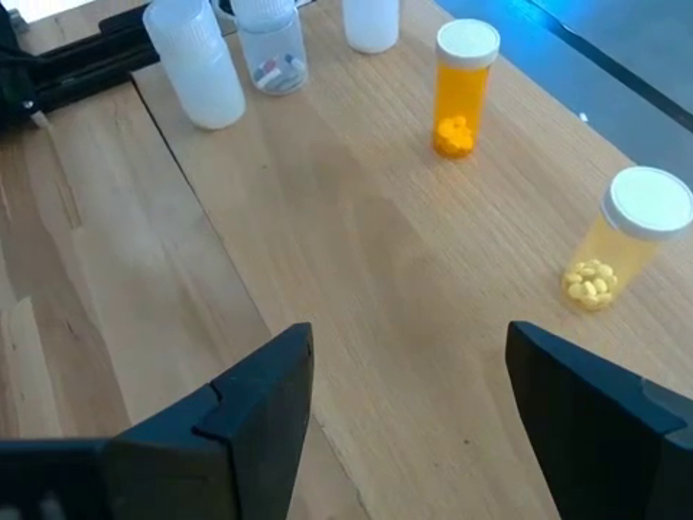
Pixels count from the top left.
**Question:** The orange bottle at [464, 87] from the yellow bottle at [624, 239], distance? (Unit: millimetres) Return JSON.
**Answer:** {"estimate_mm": 97}

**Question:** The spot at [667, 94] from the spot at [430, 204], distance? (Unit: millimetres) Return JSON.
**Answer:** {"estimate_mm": 1859}

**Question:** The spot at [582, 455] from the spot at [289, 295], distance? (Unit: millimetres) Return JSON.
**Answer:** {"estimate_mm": 149}

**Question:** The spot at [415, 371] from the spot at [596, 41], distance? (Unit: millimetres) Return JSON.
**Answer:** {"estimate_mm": 2069}

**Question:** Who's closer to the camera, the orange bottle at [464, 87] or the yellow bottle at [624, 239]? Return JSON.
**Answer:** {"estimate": "yellow bottle"}

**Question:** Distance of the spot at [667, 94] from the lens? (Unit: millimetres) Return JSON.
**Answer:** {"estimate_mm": 1600}

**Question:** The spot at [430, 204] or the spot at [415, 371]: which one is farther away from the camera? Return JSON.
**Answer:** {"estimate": "spot at [430, 204]"}

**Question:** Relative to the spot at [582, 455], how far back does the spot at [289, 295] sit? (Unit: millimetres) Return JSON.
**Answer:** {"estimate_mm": 134}

